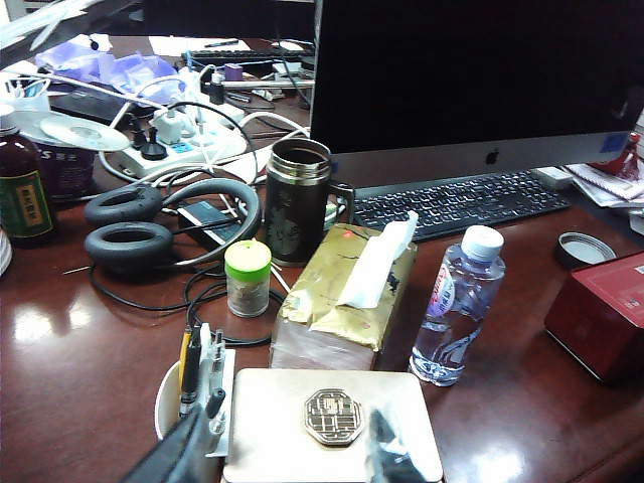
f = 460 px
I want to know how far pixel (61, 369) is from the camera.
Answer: 0.450 m
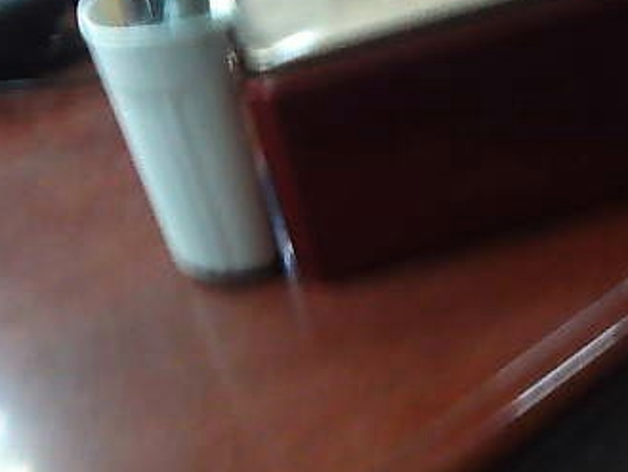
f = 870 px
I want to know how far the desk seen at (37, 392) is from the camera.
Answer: 0.303 m
